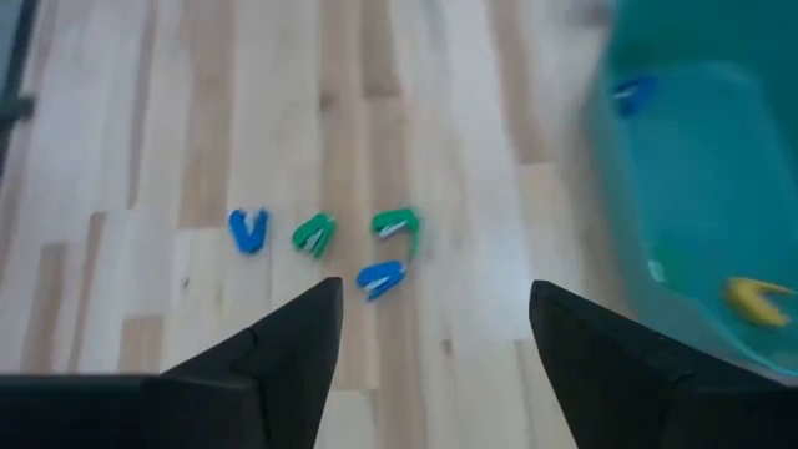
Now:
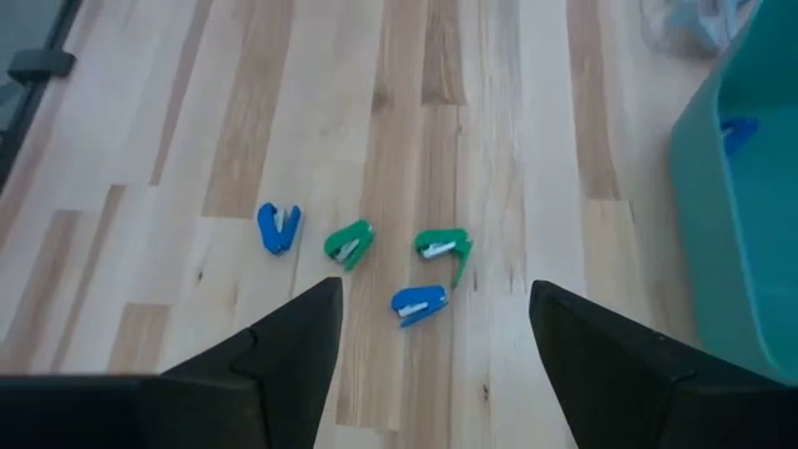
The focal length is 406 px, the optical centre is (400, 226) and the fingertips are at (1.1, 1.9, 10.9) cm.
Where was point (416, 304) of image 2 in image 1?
[379, 278]
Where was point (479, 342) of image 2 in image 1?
[438, 303]
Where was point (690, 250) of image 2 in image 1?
[607, 199]
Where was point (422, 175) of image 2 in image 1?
[371, 164]
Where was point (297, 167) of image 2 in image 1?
[258, 173]
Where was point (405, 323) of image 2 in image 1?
[372, 296]
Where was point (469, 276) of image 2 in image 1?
[423, 247]
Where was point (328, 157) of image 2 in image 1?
[285, 160]
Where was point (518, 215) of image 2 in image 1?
[460, 187]
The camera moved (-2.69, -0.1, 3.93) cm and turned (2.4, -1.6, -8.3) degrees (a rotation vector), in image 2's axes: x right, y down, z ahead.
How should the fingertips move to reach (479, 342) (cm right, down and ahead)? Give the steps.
In image 1: (438, 303)
Lens distortion: small
Corrected for the turn = (438, 303) rotated by (-2.4, 1.6, 8.3) degrees = (437, 327)
Parallax in x = 437 - 479 = -42 px
Pixels from centre = 437 - 400 = 37 px
Depth = (focal length * move right - pixels from centre * move ahead) / parallax = (406 * (-2.69) - 37 * 3.93) / (-42) = (-1092.14 - 145.41) / (-42) = -1237.55 / (-42) = 29.5 cm
Right of the camera = (x - centre x) * depth / focal length = (479 - 400) * 29.5 / 406 = 5.7 cm
Down from the camera = (y - centre y) * depth / focal length = (342 - 226) * 29.5 / 406 = 8.4 cm
Offset = (right, down, depth) - fingertips = (5.7, 8.4, 29.5) - (1.1, 1.9, 10.9) = (4.6, 6.5, 18.6) cm
Between the fingers? no
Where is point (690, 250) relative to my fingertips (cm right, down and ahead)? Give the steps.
In image 1: (607, 199)
Lens distortion: small
Corrected for the turn = (607, 199) rotated by (-2.4, 1.6, 8.3) degrees = (622, 247)
Parallax in x = 622 - 690 = -68 px
Pixels from centre = 622 - 400 = 222 px
Depth = (focal length * move right - pixels from centre * move ahead) / parallax = (406 * (-2.69) - 222 * 3.93) / (-68) = (-1092.14 - 872.46) / (-68) = -1964.6 / (-68) = 28.9 cm
Right of the camera: about 20.9 cm
Down from the camera: about 1.7 cm
Offset = (right, down, depth) - fingertips = (20.9, 1.7, 28.9) - (1.1, 1.9, 10.9) = (19.8, -0.2, 18.0) cm
Between the fingers? no
